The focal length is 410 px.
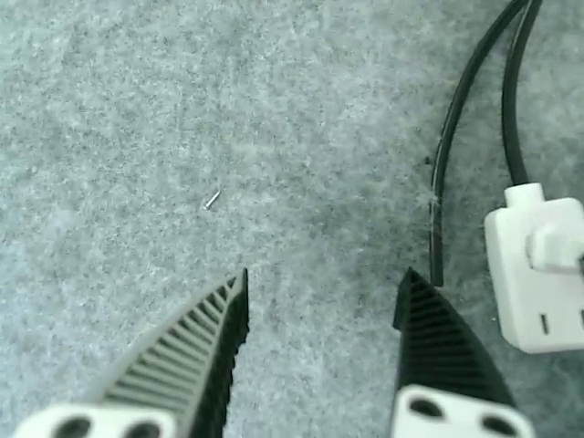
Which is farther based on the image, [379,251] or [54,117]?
[54,117]

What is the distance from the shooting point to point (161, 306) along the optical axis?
0.563 ft

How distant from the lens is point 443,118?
0.520ft

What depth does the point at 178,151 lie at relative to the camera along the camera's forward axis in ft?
0.569

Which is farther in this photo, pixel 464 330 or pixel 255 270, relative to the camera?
pixel 255 270

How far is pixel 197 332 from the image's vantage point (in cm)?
9.3

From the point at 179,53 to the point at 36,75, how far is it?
0.067 m

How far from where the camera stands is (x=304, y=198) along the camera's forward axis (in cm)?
16.5

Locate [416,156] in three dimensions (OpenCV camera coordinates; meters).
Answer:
(0.049, -0.024, 0.159)

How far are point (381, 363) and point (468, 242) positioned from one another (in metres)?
0.057

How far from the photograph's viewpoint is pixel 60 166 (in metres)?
0.181

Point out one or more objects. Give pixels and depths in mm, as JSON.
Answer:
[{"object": "socket", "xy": [538, 274], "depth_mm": 134}]

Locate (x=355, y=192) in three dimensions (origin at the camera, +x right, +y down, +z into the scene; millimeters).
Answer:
(26, -10, 162)

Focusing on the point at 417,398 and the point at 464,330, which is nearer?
the point at 417,398

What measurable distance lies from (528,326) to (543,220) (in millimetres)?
35

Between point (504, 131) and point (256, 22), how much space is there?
10.7cm

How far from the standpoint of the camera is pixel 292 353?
0.163 metres

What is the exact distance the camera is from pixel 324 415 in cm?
16.0
